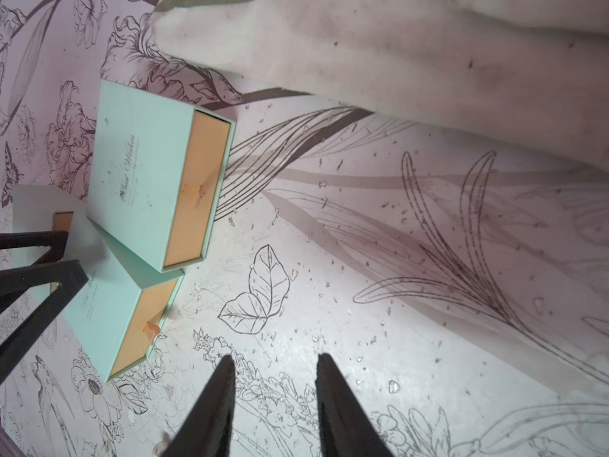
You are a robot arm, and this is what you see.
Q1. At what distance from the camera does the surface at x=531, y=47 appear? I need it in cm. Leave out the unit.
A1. 9.7

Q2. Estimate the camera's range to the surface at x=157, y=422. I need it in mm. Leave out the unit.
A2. 216

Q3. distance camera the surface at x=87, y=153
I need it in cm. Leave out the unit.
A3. 22.5

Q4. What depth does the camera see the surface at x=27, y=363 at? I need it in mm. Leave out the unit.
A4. 328

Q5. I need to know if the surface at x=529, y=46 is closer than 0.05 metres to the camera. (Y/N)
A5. N

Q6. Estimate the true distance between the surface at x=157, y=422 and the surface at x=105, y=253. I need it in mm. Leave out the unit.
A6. 153

